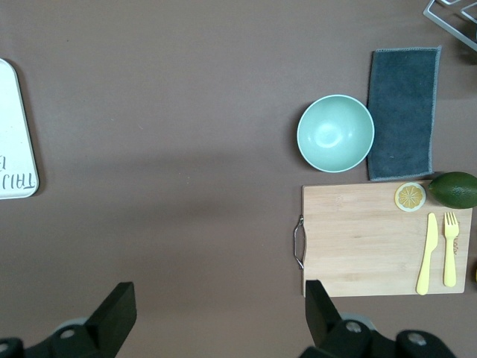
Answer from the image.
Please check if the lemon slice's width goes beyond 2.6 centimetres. yes
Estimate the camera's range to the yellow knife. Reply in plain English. Around 56.8 centimetres.
